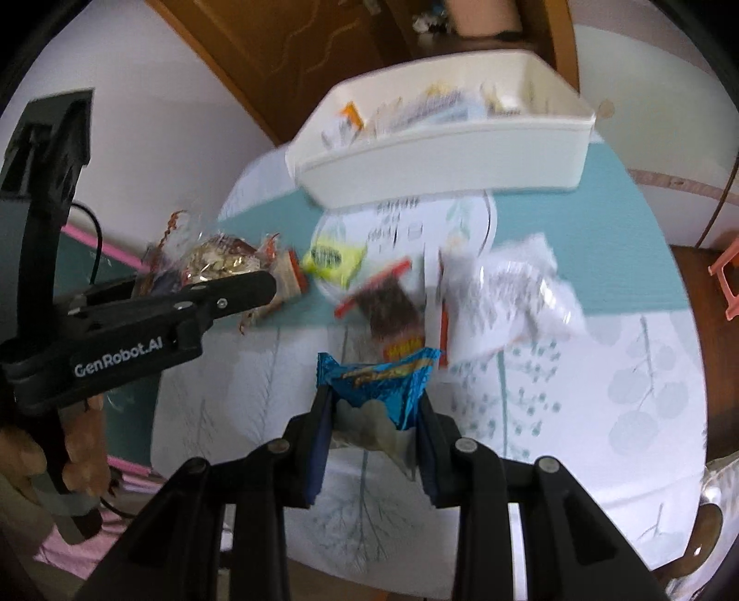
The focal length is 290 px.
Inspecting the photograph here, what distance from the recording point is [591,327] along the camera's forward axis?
16.0 centimetres

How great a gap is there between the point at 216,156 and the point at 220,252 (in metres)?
1.208

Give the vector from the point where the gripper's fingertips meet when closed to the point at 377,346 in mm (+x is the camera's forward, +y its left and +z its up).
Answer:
(81, -4, 16)

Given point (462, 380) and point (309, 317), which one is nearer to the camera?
point (462, 380)

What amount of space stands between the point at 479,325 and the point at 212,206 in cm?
117.8

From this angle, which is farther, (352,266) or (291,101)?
(291,101)

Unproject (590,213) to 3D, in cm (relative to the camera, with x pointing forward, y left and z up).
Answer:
(18.9, -20.2, 9.7)

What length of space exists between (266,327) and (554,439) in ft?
0.923

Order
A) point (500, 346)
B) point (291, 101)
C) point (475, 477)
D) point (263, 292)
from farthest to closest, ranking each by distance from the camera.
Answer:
point (291, 101) > point (500, 346) > point (263, 292) > point (475, 477)

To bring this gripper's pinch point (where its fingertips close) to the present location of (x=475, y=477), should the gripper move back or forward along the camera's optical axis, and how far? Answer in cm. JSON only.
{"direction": "back", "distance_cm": 6.9}

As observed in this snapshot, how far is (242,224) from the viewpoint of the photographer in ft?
1.344

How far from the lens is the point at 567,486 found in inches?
2.04

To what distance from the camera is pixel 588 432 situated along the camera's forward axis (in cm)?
13.4

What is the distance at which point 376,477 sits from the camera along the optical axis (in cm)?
18.3

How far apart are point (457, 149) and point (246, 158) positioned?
1288 millimetres

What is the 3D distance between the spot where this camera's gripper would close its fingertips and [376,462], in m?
0.090

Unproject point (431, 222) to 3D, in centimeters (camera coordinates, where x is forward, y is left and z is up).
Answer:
(25.5, -5.8, 9.1)

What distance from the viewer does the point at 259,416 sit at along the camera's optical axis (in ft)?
0.805

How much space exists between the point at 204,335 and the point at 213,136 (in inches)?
43.02

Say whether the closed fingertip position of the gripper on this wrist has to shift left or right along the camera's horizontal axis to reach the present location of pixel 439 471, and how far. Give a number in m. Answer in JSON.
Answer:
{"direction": "right", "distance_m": 0.018}

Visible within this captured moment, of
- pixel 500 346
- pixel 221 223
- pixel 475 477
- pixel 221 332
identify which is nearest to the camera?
pixel 475 477

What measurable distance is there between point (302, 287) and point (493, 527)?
26.7 centimetres

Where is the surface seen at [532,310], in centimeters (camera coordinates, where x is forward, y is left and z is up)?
(14.7, -9.5, 0.4)

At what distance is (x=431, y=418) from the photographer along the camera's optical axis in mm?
90

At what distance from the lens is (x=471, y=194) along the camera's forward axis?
0.248 meters

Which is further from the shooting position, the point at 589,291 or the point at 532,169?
the point at 532,169

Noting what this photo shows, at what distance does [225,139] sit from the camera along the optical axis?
37.97 inches
